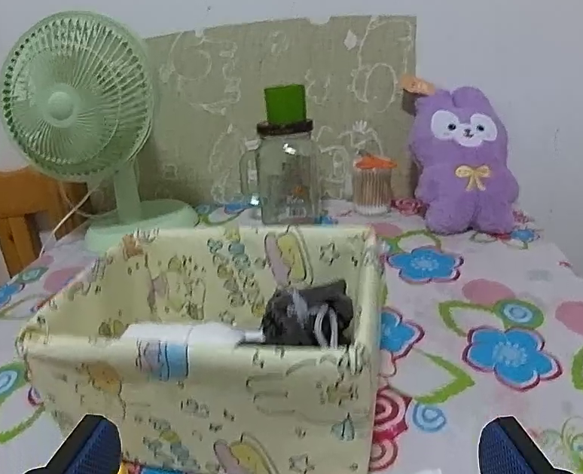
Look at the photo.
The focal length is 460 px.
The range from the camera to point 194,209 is 727 mm.
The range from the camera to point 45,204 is 743 mm.
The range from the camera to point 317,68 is 652 mm.
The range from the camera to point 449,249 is 514 mm.
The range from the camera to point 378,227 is 582 mm.
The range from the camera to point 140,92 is 495 mm.
